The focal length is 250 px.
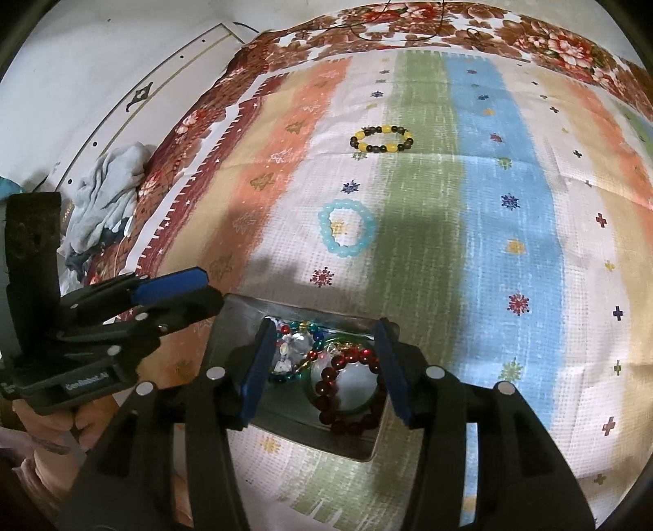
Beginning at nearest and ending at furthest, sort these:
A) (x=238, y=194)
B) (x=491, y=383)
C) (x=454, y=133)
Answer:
(x=491, y=383), (x=454, y=133), (x=238, y=194)

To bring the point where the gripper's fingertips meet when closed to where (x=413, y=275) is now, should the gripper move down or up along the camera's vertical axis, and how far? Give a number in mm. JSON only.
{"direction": "up", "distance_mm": 26}

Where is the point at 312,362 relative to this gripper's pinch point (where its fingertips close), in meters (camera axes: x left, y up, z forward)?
(0.013, -0.051, 0.083)

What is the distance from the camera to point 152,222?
0.41m

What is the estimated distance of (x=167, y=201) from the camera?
429 millimetres

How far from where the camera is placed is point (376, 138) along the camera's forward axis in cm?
31.5

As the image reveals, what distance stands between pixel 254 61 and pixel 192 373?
99.4 cm

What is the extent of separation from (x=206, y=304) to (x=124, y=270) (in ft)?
1.32

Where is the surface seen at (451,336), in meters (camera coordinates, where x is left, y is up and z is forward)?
(-0.105, -0.060, 0.186)

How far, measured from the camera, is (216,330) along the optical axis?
189 millimetres

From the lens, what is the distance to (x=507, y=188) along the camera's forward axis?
221mm

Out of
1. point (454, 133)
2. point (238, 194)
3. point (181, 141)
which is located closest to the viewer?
point (454, 133)

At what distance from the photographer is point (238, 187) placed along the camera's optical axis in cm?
36.2

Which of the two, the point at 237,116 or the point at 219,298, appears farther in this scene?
the point at 237,116

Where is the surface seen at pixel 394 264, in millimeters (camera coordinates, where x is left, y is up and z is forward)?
(-65, 0, 234)

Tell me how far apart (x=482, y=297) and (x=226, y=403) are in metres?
0.21

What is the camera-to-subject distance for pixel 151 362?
0.896 feet

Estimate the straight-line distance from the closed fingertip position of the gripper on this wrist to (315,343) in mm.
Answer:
94

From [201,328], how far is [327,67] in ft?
2.06

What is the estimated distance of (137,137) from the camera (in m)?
0.59

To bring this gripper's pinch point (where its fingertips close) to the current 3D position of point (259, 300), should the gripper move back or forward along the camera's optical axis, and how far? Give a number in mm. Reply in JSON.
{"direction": "forward", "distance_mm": 56}

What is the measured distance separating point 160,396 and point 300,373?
0.524 feet

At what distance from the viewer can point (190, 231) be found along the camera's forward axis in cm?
35.7

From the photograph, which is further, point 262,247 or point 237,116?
point 237,116

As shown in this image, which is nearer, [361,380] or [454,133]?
[361,380]

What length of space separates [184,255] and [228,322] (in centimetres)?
19.9

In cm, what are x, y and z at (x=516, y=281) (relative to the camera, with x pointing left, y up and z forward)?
(-17.3, -1.6, 18.1)
